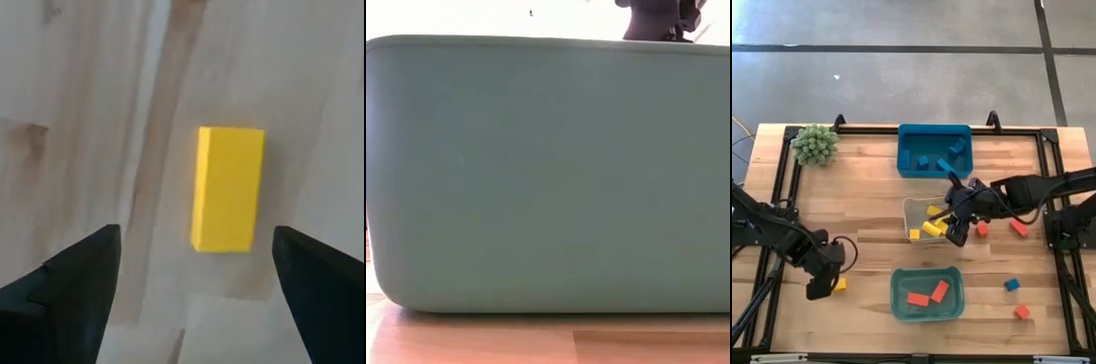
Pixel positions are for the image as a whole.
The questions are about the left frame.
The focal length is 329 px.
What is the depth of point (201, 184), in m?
0.155
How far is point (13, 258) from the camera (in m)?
0.161
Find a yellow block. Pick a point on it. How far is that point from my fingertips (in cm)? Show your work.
Where the fingertips would meet: at (203, 242), depth: about 11.0 cm
Yellow block: at (228, 187), depth: about 15.4 cm
Forward = object depth - fingertip depth = 15.4 - 11.0 = 4.4 cm
Right of the fingertips: about 1.6 cm
Down from the fingertips: about -1.8 cm
Distance = sqrt(forward^2 + right^2 + down^2) = sqrt(4.4^2 + 1.6^2 + (-1.8)^2) = 5.0 cm
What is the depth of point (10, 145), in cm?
14.8
